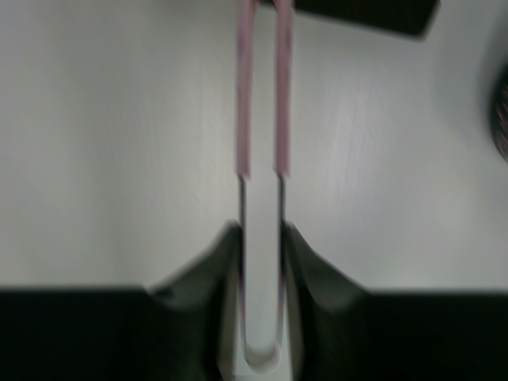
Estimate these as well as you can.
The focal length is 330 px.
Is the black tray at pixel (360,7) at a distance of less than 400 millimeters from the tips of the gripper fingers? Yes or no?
yes
